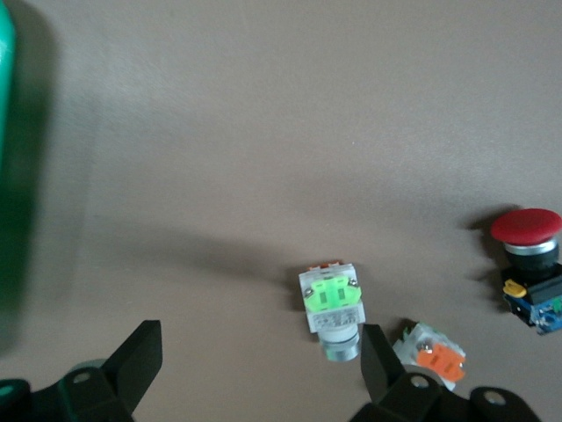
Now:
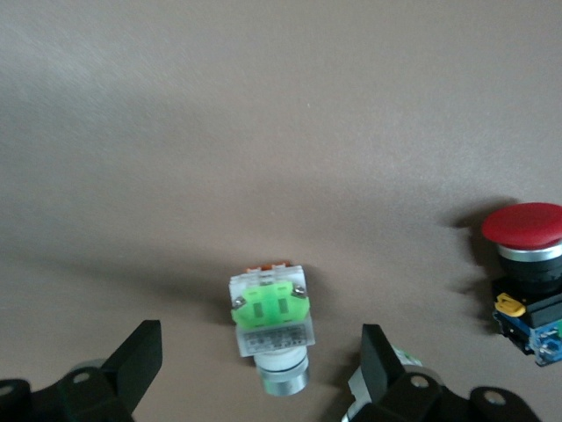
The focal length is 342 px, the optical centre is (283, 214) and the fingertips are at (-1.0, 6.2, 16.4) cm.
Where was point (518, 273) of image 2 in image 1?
[520, 264]
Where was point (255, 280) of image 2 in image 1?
[318, 276]
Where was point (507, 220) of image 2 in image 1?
[511, 223]
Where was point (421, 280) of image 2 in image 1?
[444, 271]
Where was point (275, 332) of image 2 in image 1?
[336, 313]
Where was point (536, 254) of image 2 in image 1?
[534, 249]
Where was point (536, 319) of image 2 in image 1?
[535, 298]
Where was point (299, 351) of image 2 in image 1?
[353, 327]
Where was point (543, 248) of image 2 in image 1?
[538, 244]
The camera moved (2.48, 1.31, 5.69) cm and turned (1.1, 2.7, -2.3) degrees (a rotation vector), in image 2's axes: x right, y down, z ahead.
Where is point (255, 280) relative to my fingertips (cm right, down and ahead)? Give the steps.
Match in image 1: (318, 276)
Lens distortion: small
With the camera's turn undone = (318, 276) rotated by (-1.1, -2.7, 2.3) degrees = (299, 284)
Shift in x = 299 - 255 = 44 px
Pixels from centre = 299 - 283 = 16 px
Depth = (focal length * move right - pixels from centre * move ahead) / shift = (342 * 2.48 - 16 * 5.69) / 44 = (848.16 - 91.04) / 44 = 757.12 / 44 = 17.2 cm
Right of the camera = (x - centre x) * depth / focal length = (255 - 283) * 17.2 / 342 = -1.4 cm
Down from the camera = (y - centre y) * depth / focal length = (280 - 214) * 17.2 / 342 = 3.3 cm
From the fingertips = (right, down, depth) - fingertips = (-1.4, 3.3, 17.2) - (-1.0, 6.2, 16.4) = (-0.4, -2.9, 0.8) cm
Is that point where the fingertips would close? no
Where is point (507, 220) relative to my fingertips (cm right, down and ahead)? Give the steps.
Match in image 1: (511, 223)
Lens distortion: small
With the camera's turn undone = (511, 223) rotated by (-1.1, -2.7, 2.3) degrees = (488, 238)
Shift in x = 488 - 507 = -19 px
Pixels from centre = 488 - 283 = 205 px
Depth = (focal length * move right - pixels from centre * move ahead) / shift = (342 * 2.48 - 205 * 5.69) / (-19) = (848.16 - 1166.45) / (-19) = -318.29 / (-19) = 16.8 cm
Right of the camera = (x - centre x) * depth / focal length = (507 - 283) * 16.8 / 342 = 11.0 cm
Down from the camera = (y - centre y) * depth / focal length = (220 - 214) * 16.8 / 342 = 0.3 cm
From the fingertips = (right, down, depth) - fingertips = (11.0, 0.3, 16.8) - (-1.0, 6.2, 16.4) = (12.0, -5.9, 0.4) cm
Is that point where the fingertips would close? no
